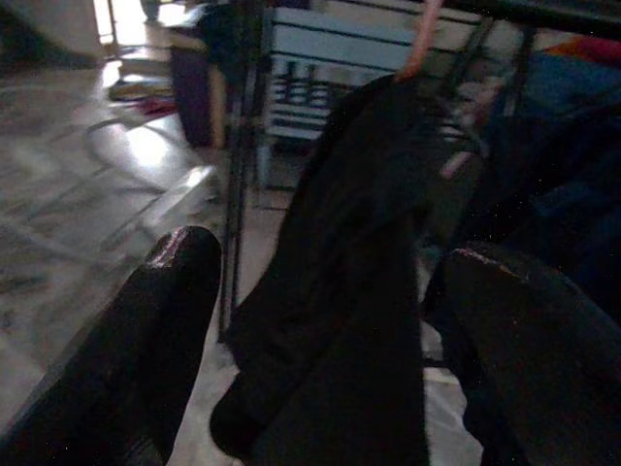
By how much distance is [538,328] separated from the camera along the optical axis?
0.07m

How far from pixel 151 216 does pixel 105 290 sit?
19.6 centimetres

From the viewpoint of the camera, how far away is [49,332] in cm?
80.7

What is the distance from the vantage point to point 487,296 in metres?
0.09

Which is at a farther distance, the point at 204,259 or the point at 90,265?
the point at 90,265

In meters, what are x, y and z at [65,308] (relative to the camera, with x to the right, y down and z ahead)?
(-0.536, 0.165, 0.848)

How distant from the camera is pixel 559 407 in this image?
0.215ft

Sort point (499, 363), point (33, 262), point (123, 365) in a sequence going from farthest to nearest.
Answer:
point (33, 262) → point (499, 363) → point (123, 365)

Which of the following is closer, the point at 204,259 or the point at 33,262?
the point at 204,259

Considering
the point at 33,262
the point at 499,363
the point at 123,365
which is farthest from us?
the point at 33,262

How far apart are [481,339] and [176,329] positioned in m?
0.07

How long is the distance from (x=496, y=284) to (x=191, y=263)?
0.06 meters

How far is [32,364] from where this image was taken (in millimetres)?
753

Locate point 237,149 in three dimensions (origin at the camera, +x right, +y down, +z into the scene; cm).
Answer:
(-13.8, -15.0, 71.4)

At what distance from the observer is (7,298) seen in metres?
0.84

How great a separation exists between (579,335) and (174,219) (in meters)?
1.11

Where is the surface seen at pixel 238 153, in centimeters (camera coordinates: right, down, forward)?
(-13.6, -14.2, 71.6)

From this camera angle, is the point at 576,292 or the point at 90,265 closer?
the point at 576,292

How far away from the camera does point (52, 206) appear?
1.05 meters

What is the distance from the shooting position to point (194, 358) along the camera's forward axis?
0.08m

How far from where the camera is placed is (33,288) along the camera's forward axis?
0.86 m
